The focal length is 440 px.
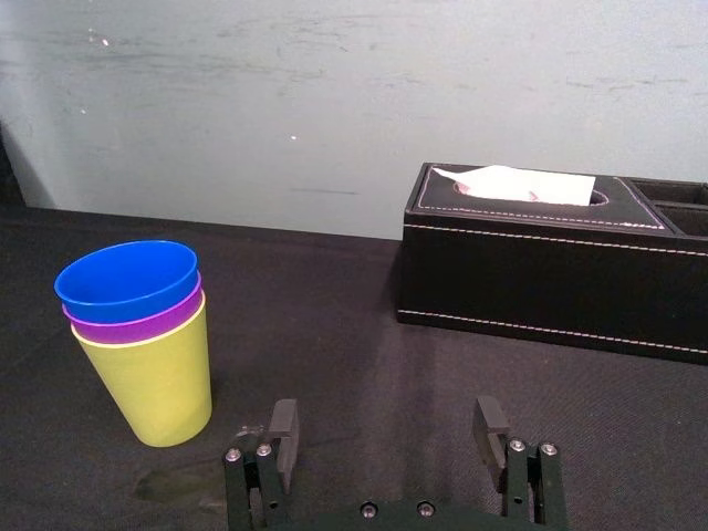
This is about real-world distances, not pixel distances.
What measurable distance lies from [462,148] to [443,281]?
1.327ft

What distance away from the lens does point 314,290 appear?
39.0cm

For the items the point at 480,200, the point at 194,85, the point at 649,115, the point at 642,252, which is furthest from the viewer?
the point at 194,85

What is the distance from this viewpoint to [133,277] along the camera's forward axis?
23.6cm

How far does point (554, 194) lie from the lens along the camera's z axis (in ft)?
1.05

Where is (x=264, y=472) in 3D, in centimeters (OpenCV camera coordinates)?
(-3.1, 6.7, 14.5)

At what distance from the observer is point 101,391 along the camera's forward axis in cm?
28.3

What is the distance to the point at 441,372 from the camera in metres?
0.30

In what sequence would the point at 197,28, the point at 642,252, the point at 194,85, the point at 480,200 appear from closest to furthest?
the point at 642,252
the point at 480,200
the point at 197,28
the point at 194,85

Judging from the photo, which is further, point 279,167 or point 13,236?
point 279,167

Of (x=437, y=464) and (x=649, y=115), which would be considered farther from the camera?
(x=649, y=115)

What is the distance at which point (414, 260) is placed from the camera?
317 mm

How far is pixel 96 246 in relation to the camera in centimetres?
46.4

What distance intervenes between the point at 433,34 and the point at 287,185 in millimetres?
331

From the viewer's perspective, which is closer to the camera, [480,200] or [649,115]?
[480,200]

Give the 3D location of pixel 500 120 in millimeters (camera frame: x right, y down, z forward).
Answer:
(207, -222, 631)

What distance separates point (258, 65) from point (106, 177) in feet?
1.30

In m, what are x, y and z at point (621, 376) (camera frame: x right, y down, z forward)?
(0.180, 0.072, 0.296)

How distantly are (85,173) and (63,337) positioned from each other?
2.138 feet

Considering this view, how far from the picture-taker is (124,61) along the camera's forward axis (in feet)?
2.37

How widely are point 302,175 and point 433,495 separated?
0.61 meters

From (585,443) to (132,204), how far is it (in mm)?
872

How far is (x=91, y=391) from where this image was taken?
0.930 feet
